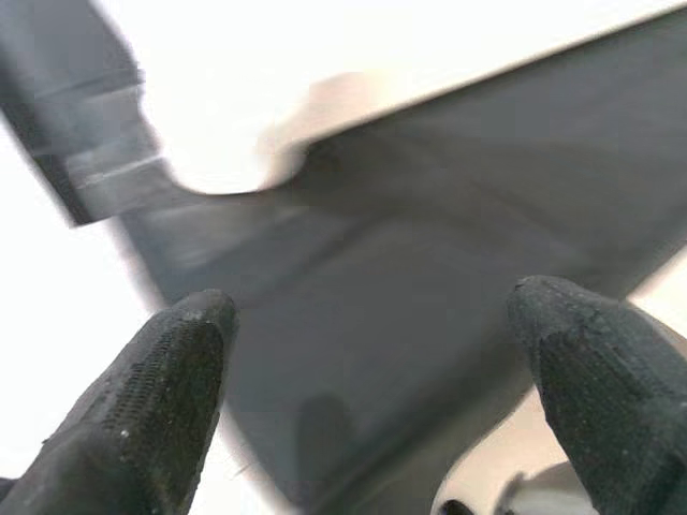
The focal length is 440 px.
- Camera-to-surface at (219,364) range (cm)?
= 8.7
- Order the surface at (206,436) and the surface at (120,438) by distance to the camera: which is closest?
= surface at (120,438)
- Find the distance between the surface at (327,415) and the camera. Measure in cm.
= 16.2
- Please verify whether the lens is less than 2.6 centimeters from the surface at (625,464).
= no
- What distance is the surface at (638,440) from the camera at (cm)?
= 6.2
